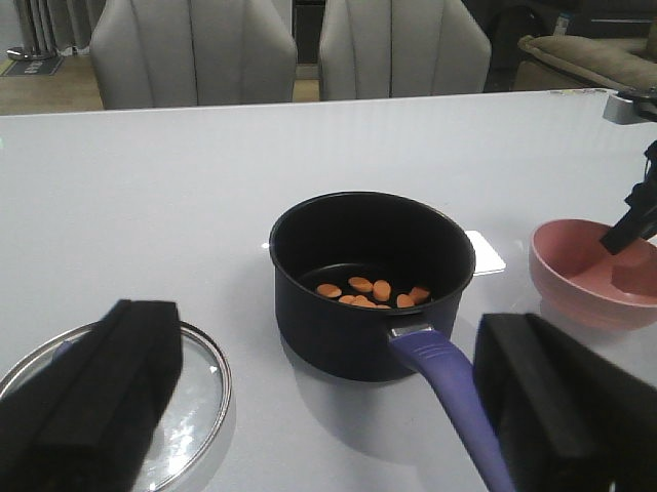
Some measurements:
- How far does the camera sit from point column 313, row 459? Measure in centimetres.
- 34.8 centimetres
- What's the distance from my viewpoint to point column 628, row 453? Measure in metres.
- 0.068 metres
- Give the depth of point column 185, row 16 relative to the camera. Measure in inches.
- 47.8 inches
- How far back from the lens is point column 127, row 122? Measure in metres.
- 0.811 metres
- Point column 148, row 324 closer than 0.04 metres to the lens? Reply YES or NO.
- NO
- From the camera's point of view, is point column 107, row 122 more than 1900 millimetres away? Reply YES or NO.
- NO
